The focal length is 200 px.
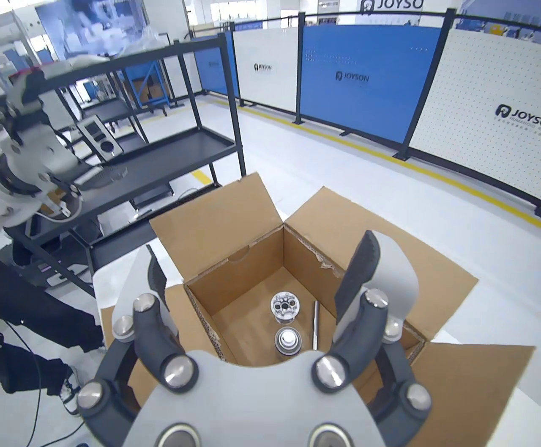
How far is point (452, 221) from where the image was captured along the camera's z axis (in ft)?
4.467

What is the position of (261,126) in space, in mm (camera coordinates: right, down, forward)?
(-36, -1304, 2723)

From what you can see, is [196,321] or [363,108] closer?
[196,321]

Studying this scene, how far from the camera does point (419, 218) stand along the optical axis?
140.0 cm

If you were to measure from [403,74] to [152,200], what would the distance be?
7.546 feet

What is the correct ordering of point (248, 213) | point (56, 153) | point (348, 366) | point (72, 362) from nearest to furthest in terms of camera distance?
point (348, 366) < point (56, 153) < point (248, 213) < point (72, 362)

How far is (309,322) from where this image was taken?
1.421 feet

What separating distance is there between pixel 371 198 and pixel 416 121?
2.601 feet

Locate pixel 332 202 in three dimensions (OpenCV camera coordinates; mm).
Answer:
(139, -43, 414)

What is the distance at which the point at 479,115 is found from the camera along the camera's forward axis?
1287 millimetres

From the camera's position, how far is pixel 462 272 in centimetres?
28.1

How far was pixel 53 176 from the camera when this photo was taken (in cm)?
23.2

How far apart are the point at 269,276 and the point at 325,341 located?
7.25 inches

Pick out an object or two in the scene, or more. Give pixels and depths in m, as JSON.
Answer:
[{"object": "rack", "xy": [169, 153], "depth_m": 0.806}, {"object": "can", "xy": [288, 340], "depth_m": 0.324}, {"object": "rod", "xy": [315, 323], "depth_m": 0.420}]

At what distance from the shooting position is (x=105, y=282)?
550 mm

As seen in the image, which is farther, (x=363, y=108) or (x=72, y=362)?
(x=363, y=108)

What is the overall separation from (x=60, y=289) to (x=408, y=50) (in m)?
2.964

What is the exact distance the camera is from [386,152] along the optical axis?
6.626ft
